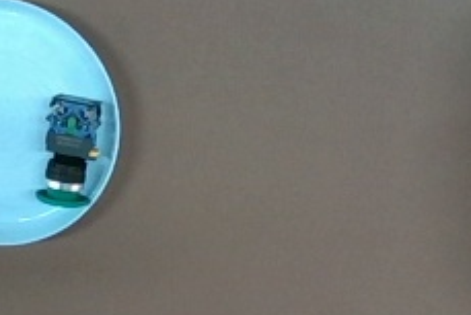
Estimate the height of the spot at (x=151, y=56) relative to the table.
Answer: 0.0cm
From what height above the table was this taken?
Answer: 58.0cm
